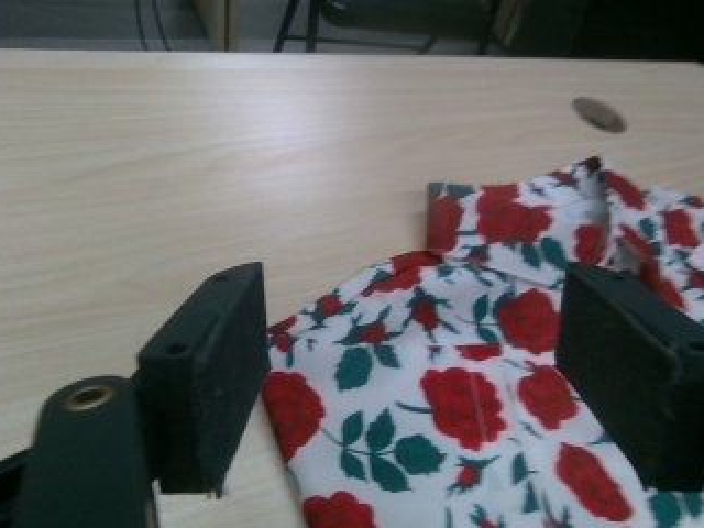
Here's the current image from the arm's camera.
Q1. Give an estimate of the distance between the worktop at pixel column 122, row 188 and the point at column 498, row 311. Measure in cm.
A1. 19.4

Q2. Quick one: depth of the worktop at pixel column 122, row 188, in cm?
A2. 23.7

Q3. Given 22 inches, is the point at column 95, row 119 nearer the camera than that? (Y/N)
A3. Y.

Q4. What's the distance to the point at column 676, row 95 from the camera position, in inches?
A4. 18.0

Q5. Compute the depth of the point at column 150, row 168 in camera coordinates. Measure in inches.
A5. 9.8

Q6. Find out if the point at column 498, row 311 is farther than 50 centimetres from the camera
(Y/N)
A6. N.

